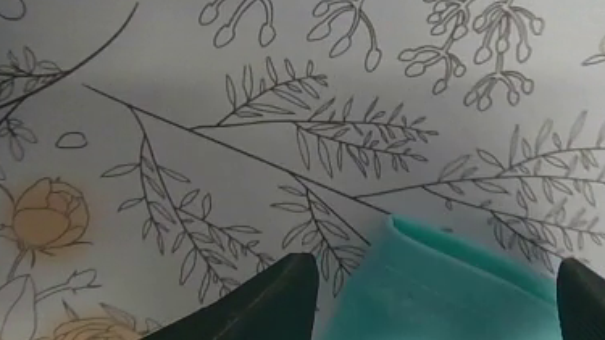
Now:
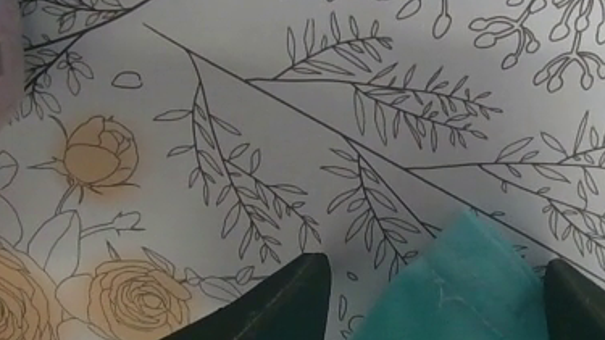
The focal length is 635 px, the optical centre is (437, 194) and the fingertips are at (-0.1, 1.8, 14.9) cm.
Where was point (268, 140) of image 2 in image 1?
[217, 185]
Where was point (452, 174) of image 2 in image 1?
[398, 198]
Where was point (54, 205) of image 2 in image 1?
[5, 272]
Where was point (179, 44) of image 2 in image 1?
[121, 100]
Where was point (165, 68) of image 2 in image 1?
[108, 125]
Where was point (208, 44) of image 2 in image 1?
[150, 98]
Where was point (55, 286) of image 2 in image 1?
out of view
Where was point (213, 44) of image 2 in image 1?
[155, 97]
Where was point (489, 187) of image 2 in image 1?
[435, 206]
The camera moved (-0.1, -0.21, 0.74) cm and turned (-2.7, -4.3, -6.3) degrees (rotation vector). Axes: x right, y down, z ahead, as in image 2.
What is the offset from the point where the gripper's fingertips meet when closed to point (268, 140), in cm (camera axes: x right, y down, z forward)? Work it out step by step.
Match in image 1: (217, 185)
Lens distortion: small
Without the rotation = (217, 185) rotated by (2.7, 4.3, 6.3) degrees = (272, 135)
Disparity in y = 135 - 140 = -5 px, too small to triangulate
Depth ≈ 14.4 cm
Right of the camera = (x - centre x) × depth / focal length = (268 - 437) × 14.4 / 635 = -3.8 cm
Down from the camera = (y - centre y) × depth / focal length = (140 - 194) × 14.4 / 635 = -1.2 cm
From the fingertips = (right, down, depth) - fingertips = (-3.8, -1.2, 14.4) - (-0.1, 1.8, 14.9) = (-3.7, -3.0, -0.5) cm
Would the fingertips close on that exact spot? no
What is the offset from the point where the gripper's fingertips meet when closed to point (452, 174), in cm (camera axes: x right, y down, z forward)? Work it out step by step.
Match in image 1: (398, 198)
Lens distortion: small
Without the rotation = (398, 198) rotated by (2.7, 4.3, 6.3) degrees = (447, 166)
Disparity in y = 166 - 174 = -8 px, too small to triangulate
Depth ≈ 14.4 cm
Right of the camera = (x - centre x) × depth / focal length = (452 - 437) × 14.4 / 635 = 0.3 cm
Down from the camera = (y - centre y) × depth / focal length = (174 - 194) × 14.4 / 635 = -0.5 cm
From the fingertips = (right, down, depth) - fingertips = (0.3, -0.5, 14.4) - (-0.1, 1.8, 14.9) = (0.4, -2.3, -0.5) cm
Would the fingertips close on that exact spot? no
